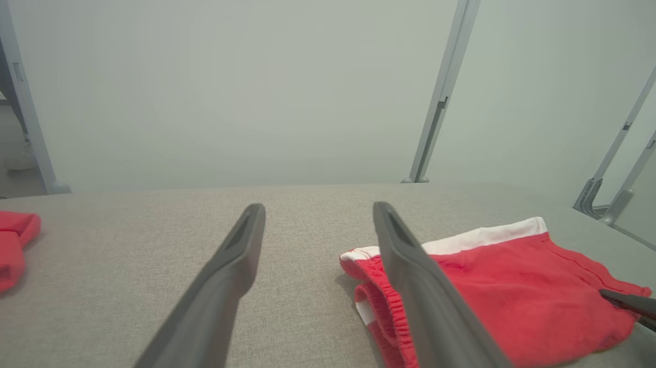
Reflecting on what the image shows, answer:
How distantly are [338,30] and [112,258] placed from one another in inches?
24.39

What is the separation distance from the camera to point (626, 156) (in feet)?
3.681

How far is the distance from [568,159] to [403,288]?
1.389 meters

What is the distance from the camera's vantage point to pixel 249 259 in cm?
7.9

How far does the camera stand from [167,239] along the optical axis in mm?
284

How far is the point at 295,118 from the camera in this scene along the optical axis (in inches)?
27.43

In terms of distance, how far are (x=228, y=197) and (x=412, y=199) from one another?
11.50 inches

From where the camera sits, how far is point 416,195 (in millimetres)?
479

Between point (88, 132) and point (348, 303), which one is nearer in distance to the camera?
point (348, 303)

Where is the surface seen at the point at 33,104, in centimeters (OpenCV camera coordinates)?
(-60.2, -16.4, 52.0)

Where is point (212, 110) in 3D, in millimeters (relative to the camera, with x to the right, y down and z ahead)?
(-268, -171, 631)

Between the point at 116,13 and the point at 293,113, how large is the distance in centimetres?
39.9

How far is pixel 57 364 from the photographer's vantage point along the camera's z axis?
16.0 cm

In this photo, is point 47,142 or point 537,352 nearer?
point 537,352

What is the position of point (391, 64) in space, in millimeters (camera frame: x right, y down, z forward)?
(163, -307, 710)

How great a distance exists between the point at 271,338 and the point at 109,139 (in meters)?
0.633

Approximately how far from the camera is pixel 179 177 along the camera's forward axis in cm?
67.7

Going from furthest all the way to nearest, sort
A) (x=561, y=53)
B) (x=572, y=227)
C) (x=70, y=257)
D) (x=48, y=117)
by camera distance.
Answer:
(x=561, y=53) > (x=48, y=117) > (x=572, y=227) > (x=70, y=257)

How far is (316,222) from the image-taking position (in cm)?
34.9

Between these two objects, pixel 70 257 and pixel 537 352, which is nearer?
pixel 537 352

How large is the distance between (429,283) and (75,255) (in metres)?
0.322

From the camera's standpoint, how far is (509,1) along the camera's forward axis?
2.343 feet

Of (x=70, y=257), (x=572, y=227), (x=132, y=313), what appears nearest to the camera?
(x=132, y=313)
